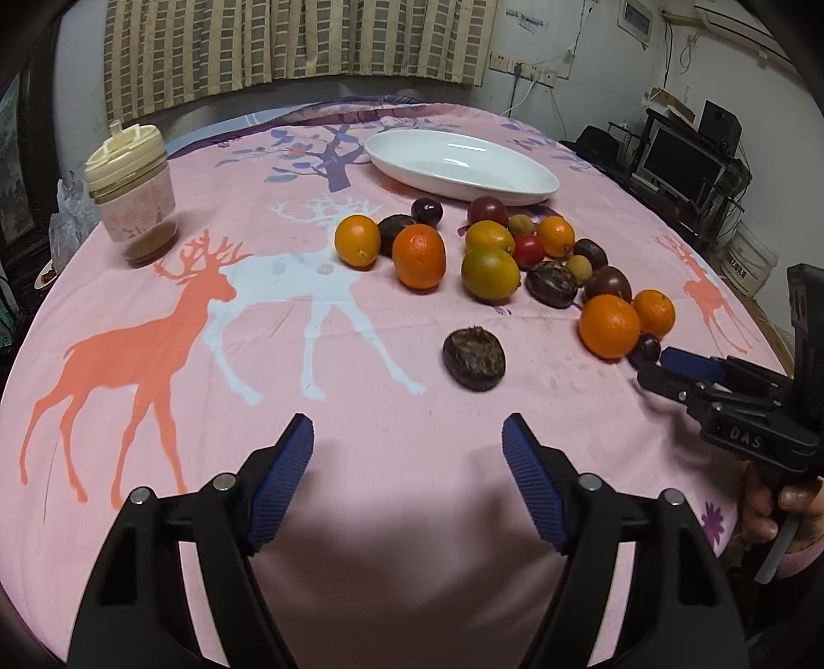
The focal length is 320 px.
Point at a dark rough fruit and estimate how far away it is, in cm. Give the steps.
Position in the image: (473, 351)
Opposite edges: (468, 328), (480, 391)
Apparent size = √((480 − 468)² + (391 − 328)²) = 64 px
Real size ≈ 3.4 cm
Depth = focal length × real size ÷ apparent size = 320 × 3.4 ÷ 64 = 17.0 cm
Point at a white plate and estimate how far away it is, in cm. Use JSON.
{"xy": [442, 163], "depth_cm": 39.2}
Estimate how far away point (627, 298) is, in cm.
20.0
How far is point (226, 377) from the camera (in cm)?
15.3
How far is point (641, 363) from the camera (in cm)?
18.1
